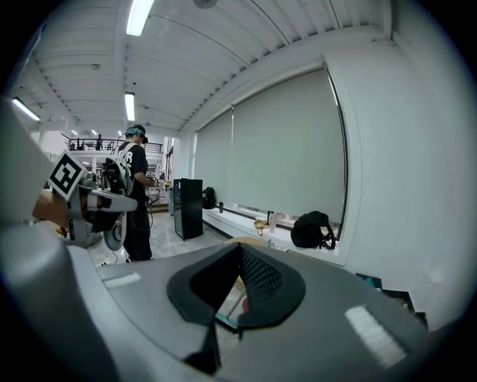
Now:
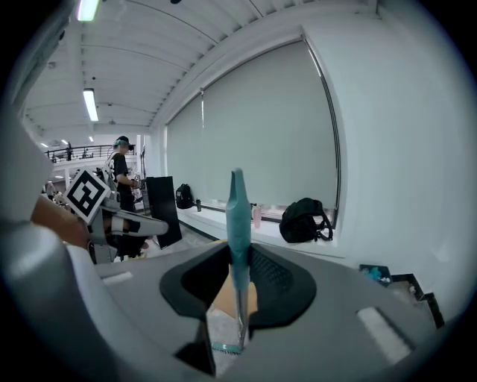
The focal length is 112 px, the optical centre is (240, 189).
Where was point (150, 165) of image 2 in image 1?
[177, 166]
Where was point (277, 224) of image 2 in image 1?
[289, 231]
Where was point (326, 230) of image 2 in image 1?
[330, 240]
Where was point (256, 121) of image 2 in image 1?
[279, 141]
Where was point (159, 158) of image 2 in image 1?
[187, 161]
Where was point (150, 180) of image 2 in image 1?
[184, 181]
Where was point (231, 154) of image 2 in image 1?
[255, 167]
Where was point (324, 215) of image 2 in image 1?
[329, 227]
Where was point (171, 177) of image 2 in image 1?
[201, 181]
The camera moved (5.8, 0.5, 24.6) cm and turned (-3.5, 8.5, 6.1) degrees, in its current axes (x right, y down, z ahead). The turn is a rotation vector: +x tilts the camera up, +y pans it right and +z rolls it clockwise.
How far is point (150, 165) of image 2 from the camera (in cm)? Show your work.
Match in image 1: (177, 166)
Lens distortion: too large to triangulate
Depth by eye ≈ 321.9 cm
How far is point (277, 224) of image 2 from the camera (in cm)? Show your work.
Match in image 1: (289, 231)
Lens distortion: small
With the camera's turn undone = (289, 231) rotated by (3.5, -8.5, -6.1) degrees = (273, 217)
Disparity in y = 217 − 224 = -7 px, too small to triangulate
Depth by eye ≈ 122.0 cm
